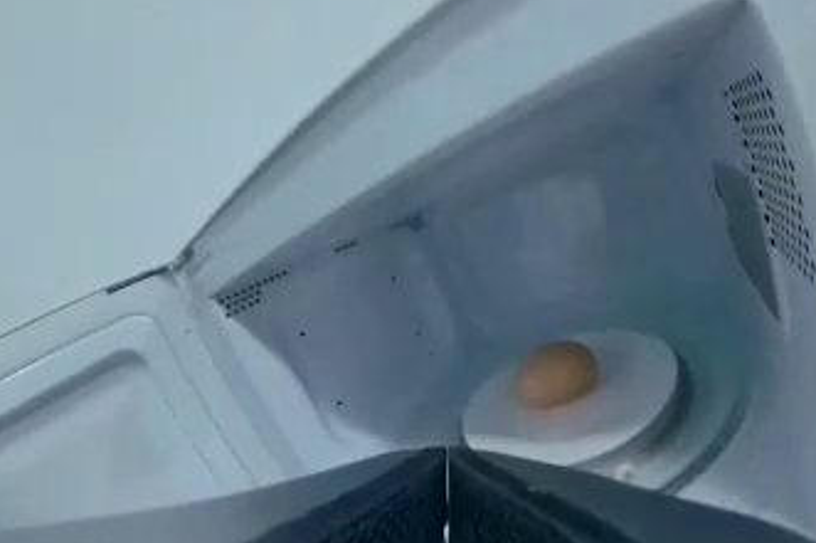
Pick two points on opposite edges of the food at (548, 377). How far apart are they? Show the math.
Real size ≈ 5.2 cm
Edge pixels: (517, 388), (594, 362)
Size in pixels = √((594 − 517)² + (388 − 362)²) = 81 px
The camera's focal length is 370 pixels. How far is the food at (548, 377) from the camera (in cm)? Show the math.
Depth = focal length × real size ÷ size in pixels = 370 × 5.2 ÷ 81 = 23.8 cm
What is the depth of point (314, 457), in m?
0.235
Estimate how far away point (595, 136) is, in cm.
30.0
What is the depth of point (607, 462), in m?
0.180
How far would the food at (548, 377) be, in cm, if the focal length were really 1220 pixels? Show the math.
Depth = focal length × real size ÷ size in pixels = 1220 × 5.2 ÷ 81 = 78.3 cm
